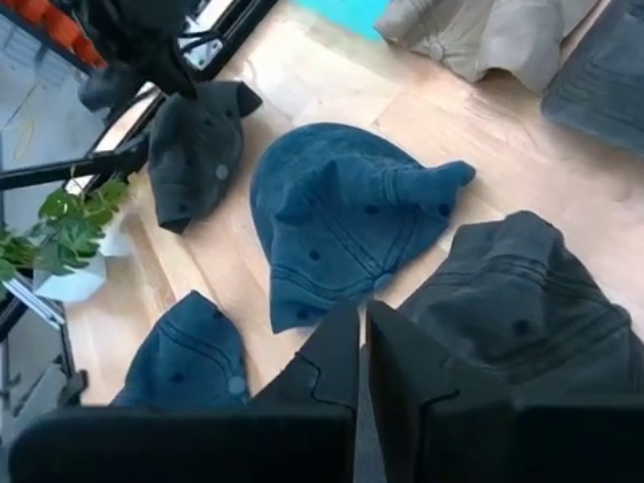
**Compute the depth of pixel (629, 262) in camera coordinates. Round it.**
10 in

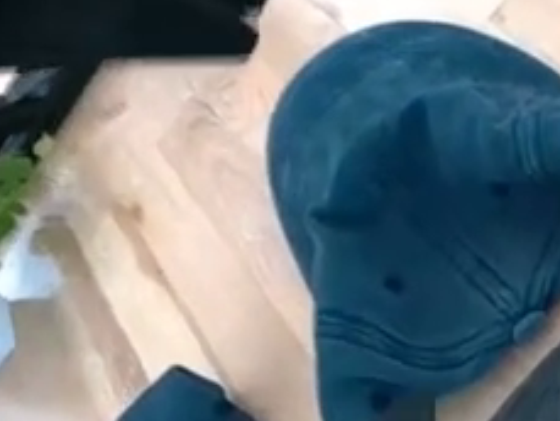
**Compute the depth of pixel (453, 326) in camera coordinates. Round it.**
13 in

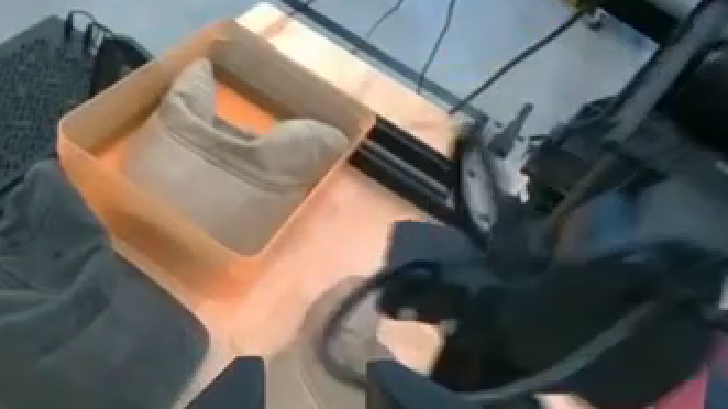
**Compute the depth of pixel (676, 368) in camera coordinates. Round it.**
10 in

